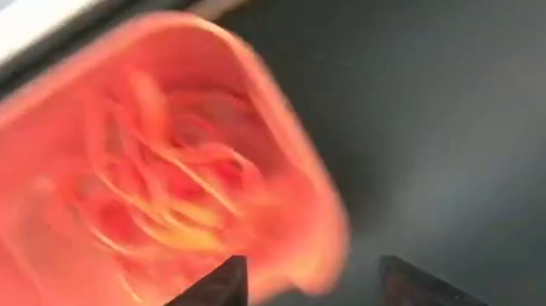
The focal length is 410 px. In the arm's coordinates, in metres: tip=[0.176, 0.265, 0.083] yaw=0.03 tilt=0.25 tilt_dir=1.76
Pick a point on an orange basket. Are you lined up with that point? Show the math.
Orange basket: at (138, 171)
Spot straight below the gripper: (306, 221)
Error right in the picture ≈ -0.073 m
Error up in the picture ≈ 0.026 m
Picture right, in the arm's axes = (cos(yaw), sin(yaw)) = (cos(0.03), sin(0.03)) = (1.000, 0.030)
Picture up, in the arm's axes = (-sin(yaw), cos(yaw)) = (-0.030, 1.000)
Move = error right · picture right + error up · picture up = -0.073 · (1.000, 0.030) + 0.026 · (-0.030, 1.000) = (-0.074, 0.024) m
Goal = tip + move = (0.176, 0.265) + (-0.074, 0.024) = (0.102, 0.289) m
Length of the move = √((-0.074)² + 0.024²) = 0.078 m
Lined up (within 0.02 m)? 0.078 ≥ 0.02, so no
